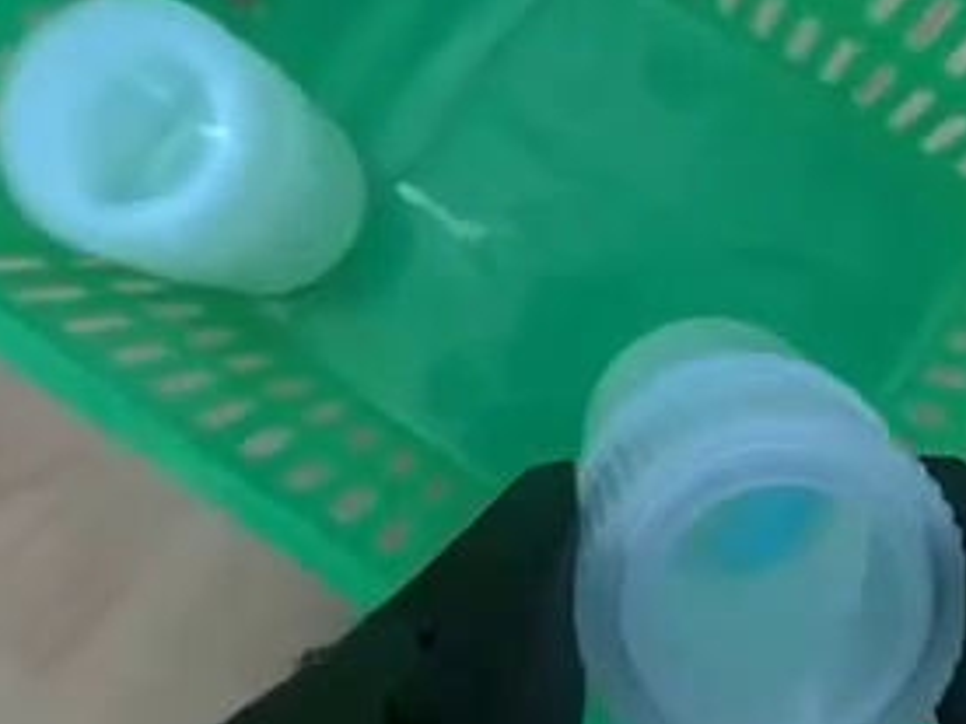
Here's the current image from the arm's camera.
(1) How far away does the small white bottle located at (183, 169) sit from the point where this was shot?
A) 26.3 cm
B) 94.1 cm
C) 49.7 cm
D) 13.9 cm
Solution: D) 13.9 cm
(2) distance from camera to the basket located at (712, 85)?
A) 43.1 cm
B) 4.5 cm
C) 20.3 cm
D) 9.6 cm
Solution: C) 20.3 cm
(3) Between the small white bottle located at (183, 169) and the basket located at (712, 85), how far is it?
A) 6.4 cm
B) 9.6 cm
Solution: B) 9.6 cm
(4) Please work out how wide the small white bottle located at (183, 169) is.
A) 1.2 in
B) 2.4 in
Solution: A) 1.2 in
